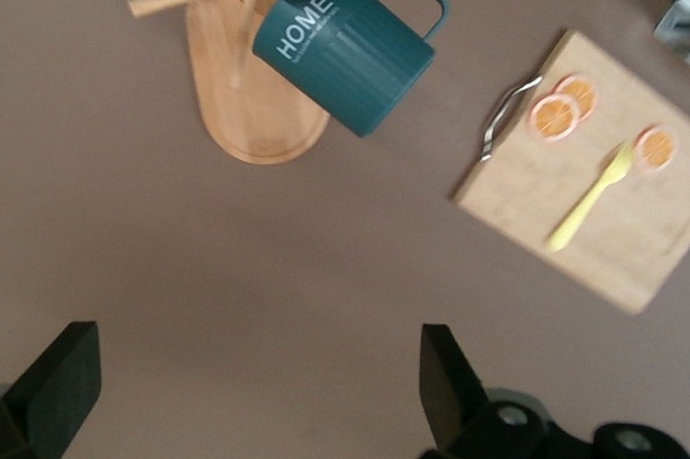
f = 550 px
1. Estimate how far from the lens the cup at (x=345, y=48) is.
Approx. 32.7 cm
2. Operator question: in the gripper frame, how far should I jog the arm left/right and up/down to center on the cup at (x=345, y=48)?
4.1 cm to the right, 10.9 cm up
